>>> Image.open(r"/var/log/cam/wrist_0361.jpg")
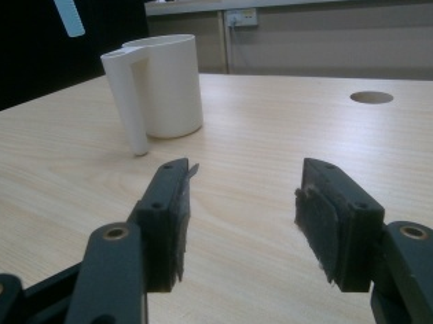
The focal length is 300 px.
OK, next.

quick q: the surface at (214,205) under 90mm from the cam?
no
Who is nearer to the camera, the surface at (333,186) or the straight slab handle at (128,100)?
the surface at (333,186)
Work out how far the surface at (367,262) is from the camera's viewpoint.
73mm
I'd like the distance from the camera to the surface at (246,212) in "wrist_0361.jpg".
206mm
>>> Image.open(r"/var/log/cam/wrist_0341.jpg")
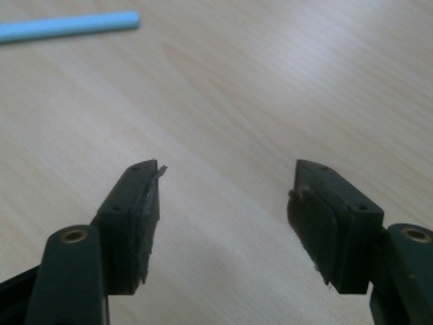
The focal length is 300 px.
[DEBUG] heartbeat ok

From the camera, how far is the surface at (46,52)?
190mm
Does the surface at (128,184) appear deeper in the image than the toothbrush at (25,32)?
no
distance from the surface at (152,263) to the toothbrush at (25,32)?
172mm
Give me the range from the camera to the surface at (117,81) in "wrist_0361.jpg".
254mm
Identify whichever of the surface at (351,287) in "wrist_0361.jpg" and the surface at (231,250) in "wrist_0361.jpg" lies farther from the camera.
the surface at (231,250) in "wrist_0361.jpg"
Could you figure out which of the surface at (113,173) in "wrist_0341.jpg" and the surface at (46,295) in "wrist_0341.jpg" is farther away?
the surface at (113,173) in "wrist_0341.jpg"
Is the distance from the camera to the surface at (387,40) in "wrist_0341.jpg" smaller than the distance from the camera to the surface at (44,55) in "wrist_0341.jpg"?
no
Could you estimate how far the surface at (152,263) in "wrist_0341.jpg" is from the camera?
151mm
